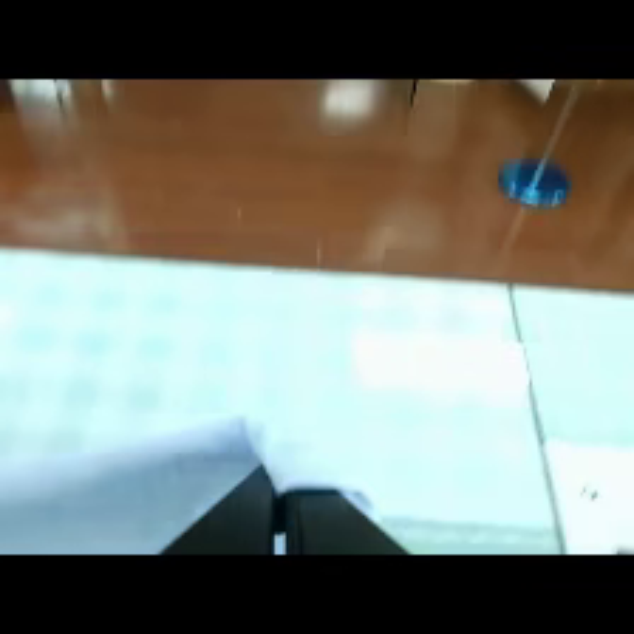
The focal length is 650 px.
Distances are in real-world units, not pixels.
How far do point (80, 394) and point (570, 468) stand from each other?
22.75 inches

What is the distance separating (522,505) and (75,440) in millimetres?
505

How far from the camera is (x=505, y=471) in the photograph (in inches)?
29.11

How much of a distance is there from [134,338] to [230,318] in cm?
12.8

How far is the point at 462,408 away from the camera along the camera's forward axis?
30.99 inches

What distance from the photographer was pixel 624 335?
86.8cm

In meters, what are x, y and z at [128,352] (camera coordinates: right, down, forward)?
(-0.185, -0.001, 0.822)

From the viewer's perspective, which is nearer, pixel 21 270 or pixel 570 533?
pixel 570 533

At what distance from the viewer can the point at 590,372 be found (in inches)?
32.62

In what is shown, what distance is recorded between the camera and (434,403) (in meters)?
0.790

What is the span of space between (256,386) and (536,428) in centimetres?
34.0

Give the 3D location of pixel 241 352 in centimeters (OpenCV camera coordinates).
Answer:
(-4.2, -0.1, 82.7)

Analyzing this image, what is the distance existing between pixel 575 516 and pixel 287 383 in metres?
0.354

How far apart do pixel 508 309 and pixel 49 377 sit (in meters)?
0.608

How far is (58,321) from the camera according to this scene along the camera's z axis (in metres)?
0.846

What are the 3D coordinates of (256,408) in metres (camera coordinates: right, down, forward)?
(-0.023, 0.067, 0.778)

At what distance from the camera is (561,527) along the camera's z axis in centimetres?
69.6

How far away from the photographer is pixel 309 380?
2.639ft

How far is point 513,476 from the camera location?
73.5cm
